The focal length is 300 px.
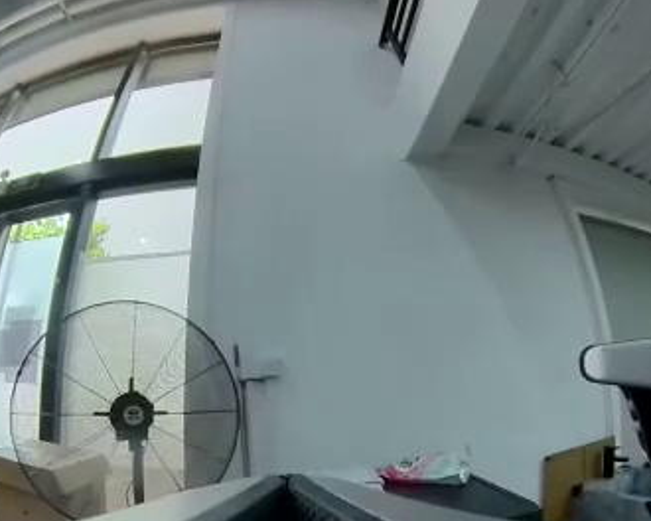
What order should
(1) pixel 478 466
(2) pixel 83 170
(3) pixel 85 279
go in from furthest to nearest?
(2) pixel 83 170
(3) pixel 85 279
(1) pixel 478 466

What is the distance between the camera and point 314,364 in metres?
1.263

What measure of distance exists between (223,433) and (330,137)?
177.3 centimetres

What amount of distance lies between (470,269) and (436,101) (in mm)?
919

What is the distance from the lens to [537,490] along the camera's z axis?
1.137 meters

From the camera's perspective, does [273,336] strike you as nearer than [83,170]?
Yes

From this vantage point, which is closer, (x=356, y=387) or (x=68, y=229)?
(x=356, y=387)

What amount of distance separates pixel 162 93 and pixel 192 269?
215.5cm

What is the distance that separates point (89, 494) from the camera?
794 mm

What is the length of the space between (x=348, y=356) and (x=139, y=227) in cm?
161.7

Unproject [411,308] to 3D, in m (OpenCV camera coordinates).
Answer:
(0.428, 0.229, 1.459)

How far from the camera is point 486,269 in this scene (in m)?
1.646

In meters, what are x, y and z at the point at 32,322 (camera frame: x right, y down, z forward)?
(-1.959, 0.314, 1.422)

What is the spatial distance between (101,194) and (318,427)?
2217 millimetres

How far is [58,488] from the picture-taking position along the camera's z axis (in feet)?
2.196

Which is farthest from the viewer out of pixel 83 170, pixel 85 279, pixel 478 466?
pixel 83 170

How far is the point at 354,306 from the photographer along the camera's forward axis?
4.639 ft

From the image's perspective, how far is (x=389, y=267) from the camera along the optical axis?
60.63 inches

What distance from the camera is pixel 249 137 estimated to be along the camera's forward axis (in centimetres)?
182.1

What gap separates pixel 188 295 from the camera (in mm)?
1309

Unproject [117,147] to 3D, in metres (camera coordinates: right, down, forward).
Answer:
(-1.661, -1.023, 2.130)

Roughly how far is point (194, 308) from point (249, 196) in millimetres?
686

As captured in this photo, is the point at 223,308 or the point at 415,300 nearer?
the point at 223,308
